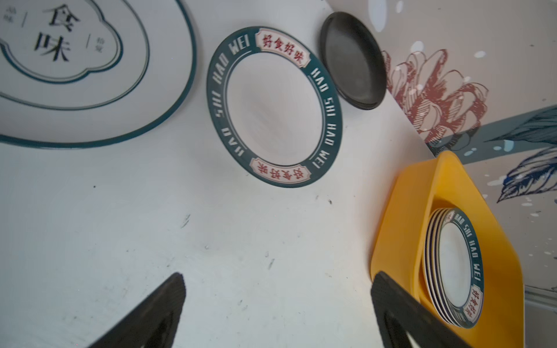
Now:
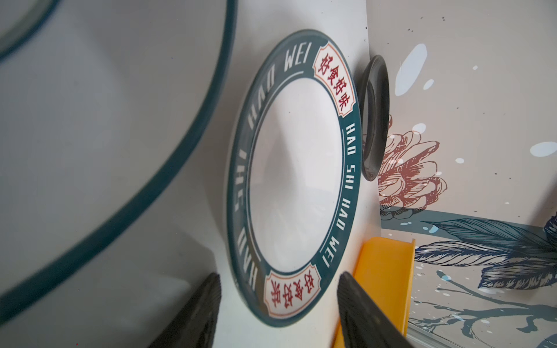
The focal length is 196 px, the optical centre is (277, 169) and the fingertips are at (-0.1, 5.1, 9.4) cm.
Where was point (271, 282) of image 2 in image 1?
[259, 162]
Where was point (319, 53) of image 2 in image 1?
[257, 37]
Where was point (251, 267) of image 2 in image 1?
[238, 147]
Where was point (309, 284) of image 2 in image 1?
[298, 175]
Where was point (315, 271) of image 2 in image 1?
[305, 169]
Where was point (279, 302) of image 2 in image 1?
[265, 172]
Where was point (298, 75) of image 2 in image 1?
[247, 54]
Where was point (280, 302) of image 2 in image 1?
[267, 173]
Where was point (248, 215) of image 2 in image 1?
[230, 122]
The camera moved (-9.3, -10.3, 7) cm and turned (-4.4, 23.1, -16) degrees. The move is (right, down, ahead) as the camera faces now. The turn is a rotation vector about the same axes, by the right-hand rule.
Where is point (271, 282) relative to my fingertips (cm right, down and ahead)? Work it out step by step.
Same point in image 1: (259, 162)
Lens distortion: small
Without the rotation = (259, 162) rotated by (4.4, -23.1, 16) degrees = (177, 128)
Shift in y = 128 - 282 = -154 px
Pixels from centre = 128 - 169 = -41 px
Depth = (focal length · move down - pixels from centre · move ahead) / shift = (196 · (-10.3) - (-41) · 7) / (-154) = (-2018.8 - (-287)) / (-154) = -1731.8 / (-154) = 11.2 cm
Right of the camera ≈ -0.3 cm
Down from the camera ≈ 6.0 cm
Offset = (right, down, depth) - fingertips = (-0.3, 6.0, 11.2) - (-0.1, 5.1, 9.4) = (-0.2, 0.9, 1.8) cm
Between the fingers? maybe
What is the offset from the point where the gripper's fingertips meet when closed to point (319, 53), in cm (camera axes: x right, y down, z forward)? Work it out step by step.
Same point in image 1: (257, 37)
Lens distortion: small
Without the rotation = (257, 37) rotated by (4.4, -23.1, 16) degrees = (214, -12)
Shift in x = 214 - 319 = -105 px
Pixels from centre = 214 - 277 = -63 px
Depth = (focal length · move right - pixels from centre · move ahead) / shift = (196 · (-9.3) - (-63) · 7) / (-105) = (-1822.8 - (-441)) / (-105) = -1381.8 / (-105) = 13.2 cm
Right of the camera ≈ 2.8 cm
Down from the camera ≈ -7.4 cm
Offset = (right, down, depth) - fingertips = (2.8, -7.4, 13.2) - (-0.1, 5.1, 9.4) = (2.9, -12.5, 3.8) cm
Between the fingers? no
